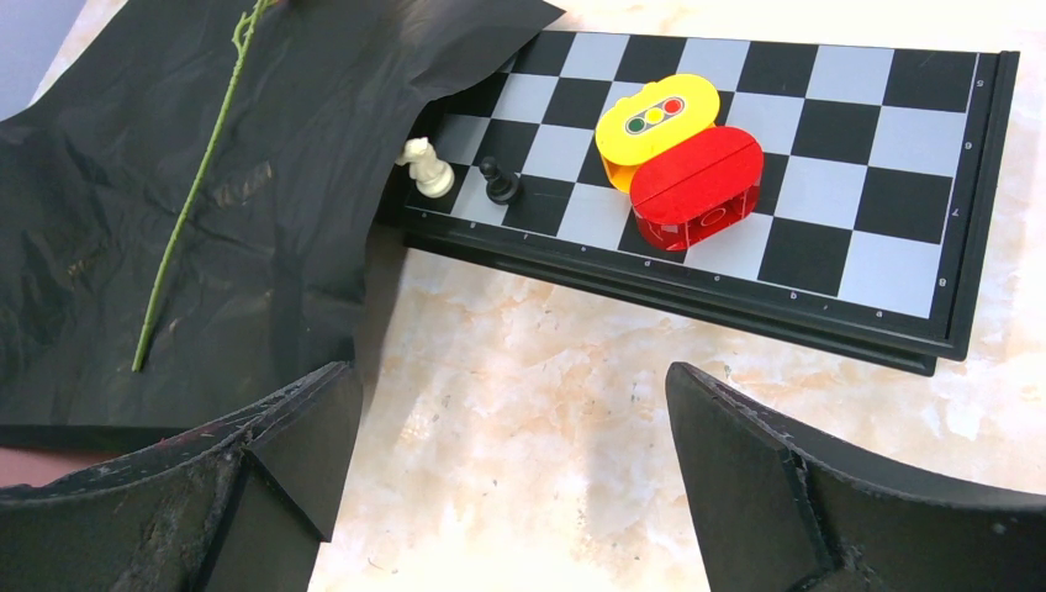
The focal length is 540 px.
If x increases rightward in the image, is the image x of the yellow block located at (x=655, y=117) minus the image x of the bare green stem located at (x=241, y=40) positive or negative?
positive
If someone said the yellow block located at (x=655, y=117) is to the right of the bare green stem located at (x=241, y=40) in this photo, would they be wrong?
no
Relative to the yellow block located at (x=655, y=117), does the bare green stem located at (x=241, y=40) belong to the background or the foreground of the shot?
the background
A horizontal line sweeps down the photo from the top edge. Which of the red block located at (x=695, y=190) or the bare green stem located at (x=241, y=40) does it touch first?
the bare green stem
